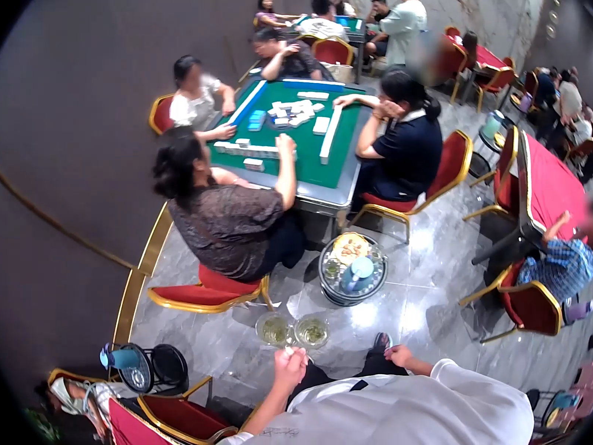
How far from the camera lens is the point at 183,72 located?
1008 millimetres

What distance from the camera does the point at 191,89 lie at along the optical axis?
1153 mm

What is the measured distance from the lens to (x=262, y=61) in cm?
163.0

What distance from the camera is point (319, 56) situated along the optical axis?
1.54 m

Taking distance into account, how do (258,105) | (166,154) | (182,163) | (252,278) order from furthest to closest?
(258,105), (252,278), (182,163), (166,154)

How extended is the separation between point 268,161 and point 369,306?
3.773ft

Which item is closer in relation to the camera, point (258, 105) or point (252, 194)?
point (252, 194)

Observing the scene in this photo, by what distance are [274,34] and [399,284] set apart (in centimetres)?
193.2

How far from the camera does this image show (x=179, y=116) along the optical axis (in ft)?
3.81

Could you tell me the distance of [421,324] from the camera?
1264 mm

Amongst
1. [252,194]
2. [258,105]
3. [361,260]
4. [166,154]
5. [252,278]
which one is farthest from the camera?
[258,105]

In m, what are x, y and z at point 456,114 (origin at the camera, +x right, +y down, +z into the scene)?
(1.807, -1.211, 1.899)

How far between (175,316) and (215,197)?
123.9cm

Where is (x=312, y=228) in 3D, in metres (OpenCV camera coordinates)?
(0.114, 0.046, 1.632)

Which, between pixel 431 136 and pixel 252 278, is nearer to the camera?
pixel 431 136

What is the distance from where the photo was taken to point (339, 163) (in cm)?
102.2

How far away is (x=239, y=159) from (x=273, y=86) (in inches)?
27.51

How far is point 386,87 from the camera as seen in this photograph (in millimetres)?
735

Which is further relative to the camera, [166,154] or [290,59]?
[290,59]

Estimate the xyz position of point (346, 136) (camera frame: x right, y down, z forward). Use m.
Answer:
(0.248, -0.425, 1.056)

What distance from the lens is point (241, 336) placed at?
1354 millimetres

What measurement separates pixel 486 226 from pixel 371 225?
1029 mm

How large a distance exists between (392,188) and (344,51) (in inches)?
49.28
